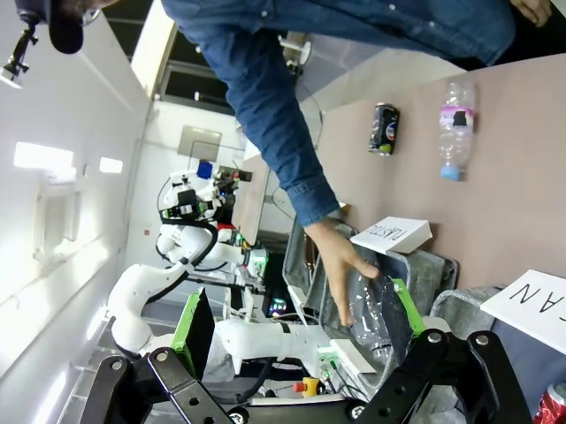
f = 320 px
> Can the hand, opened 8 cm, get around the silver can? Write 1 for yes and 0 for no.
1
> How far away does the silver can sit from the point where this was shot in cm?
65.1 cm
